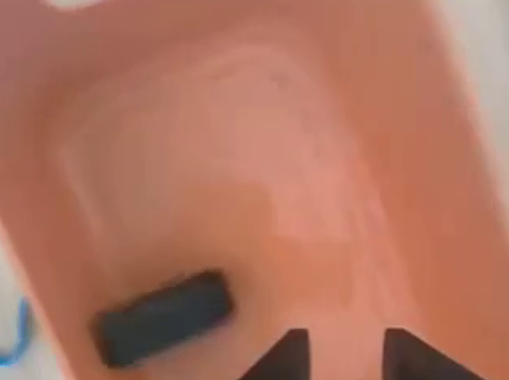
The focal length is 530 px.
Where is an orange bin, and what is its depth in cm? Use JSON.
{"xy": [199, 124], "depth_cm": 20.7}
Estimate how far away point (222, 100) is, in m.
0.21
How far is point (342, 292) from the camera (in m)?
0.22
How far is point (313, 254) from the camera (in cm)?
21.8
